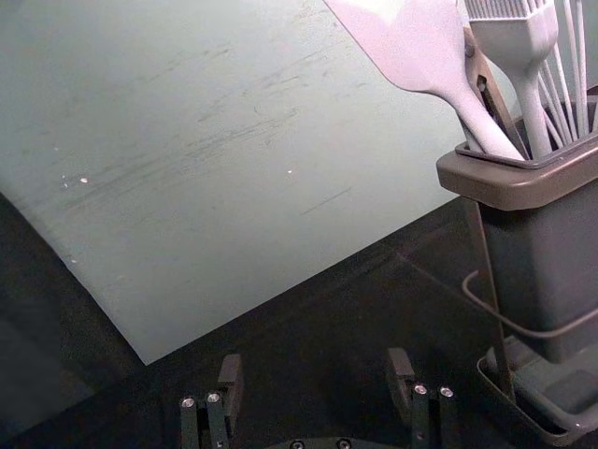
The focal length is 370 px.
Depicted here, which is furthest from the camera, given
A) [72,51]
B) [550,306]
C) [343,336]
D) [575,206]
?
[72,51]

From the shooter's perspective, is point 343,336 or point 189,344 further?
point 189,344

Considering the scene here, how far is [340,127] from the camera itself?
0.715 m

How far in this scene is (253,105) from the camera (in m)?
0.646

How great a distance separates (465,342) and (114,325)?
0.592 m

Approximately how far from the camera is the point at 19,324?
21.74 inches

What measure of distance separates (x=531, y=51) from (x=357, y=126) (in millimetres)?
569

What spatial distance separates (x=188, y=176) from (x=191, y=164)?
0.022 meters

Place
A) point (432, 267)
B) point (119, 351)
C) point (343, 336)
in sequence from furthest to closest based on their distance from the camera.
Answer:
point (119, 351) → point (432, 267) → point (343, 336)

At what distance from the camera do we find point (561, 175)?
0.181m

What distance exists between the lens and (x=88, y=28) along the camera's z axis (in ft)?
1.749

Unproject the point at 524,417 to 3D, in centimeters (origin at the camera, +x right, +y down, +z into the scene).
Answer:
(19.0, 16.9, 31.0)

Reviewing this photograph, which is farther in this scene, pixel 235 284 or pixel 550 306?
pixel 235 284

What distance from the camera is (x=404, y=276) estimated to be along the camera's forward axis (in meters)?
0.492

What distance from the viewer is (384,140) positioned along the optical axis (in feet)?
2.485

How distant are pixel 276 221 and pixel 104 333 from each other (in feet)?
1.201

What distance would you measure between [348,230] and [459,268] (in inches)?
13.27

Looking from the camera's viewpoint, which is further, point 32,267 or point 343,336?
point 32,267

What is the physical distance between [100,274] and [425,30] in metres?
0.643

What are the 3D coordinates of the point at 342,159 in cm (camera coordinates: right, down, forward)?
(8.4, -11.9, 73.7)

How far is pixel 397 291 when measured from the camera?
18.66 inches

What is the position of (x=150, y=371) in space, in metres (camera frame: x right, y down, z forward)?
(-0.201, 0.205, 0.492)

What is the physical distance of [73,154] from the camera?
573 millimetres
